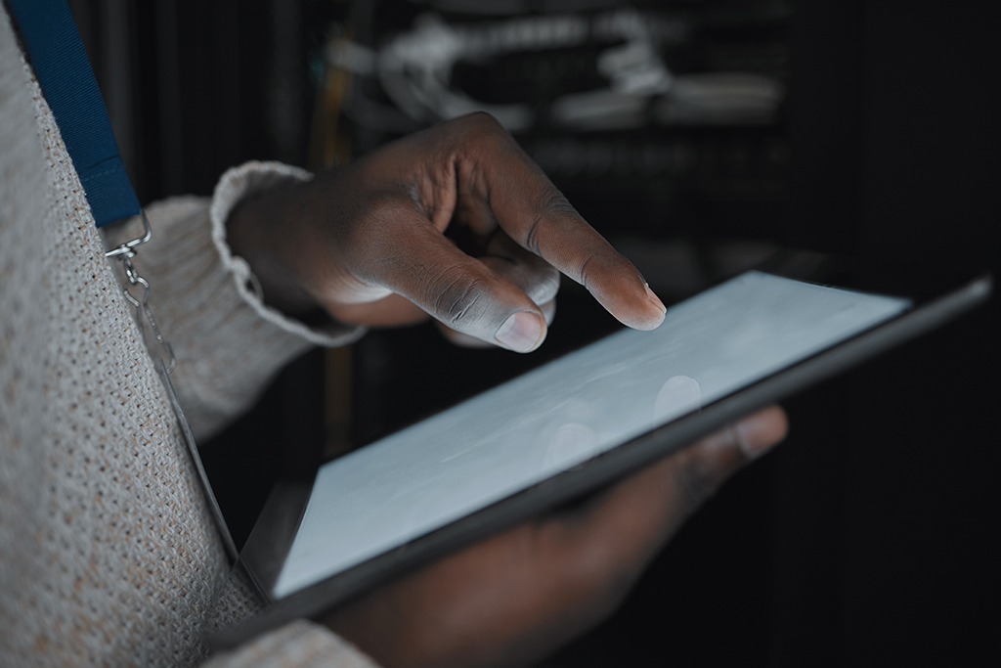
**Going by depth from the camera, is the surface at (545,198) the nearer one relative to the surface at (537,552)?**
No.

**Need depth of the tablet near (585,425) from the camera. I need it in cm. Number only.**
19.2

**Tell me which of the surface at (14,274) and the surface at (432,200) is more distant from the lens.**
surface at (432,200)

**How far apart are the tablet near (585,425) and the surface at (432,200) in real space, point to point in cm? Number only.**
11.7

